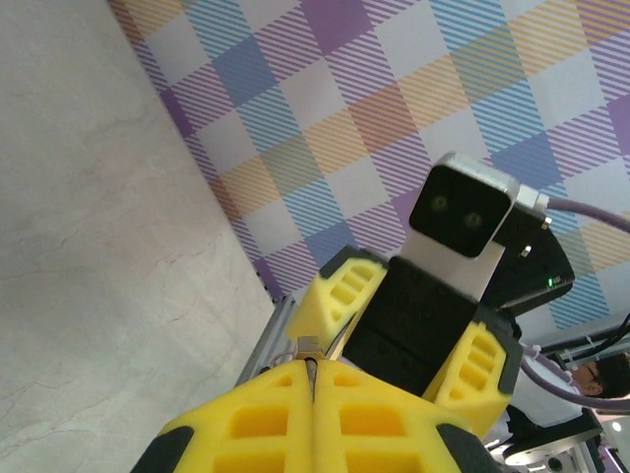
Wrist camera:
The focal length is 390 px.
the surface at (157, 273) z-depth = 44.2 cm
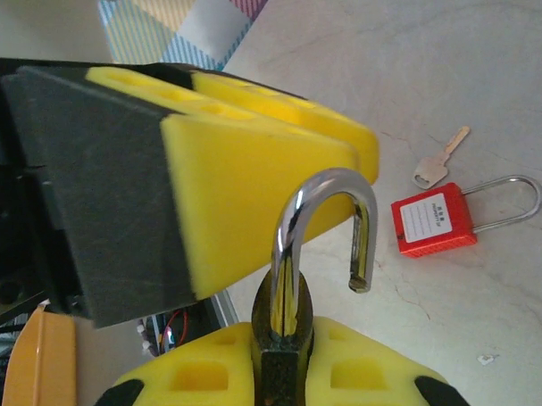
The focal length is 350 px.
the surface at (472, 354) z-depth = 20.5 cm
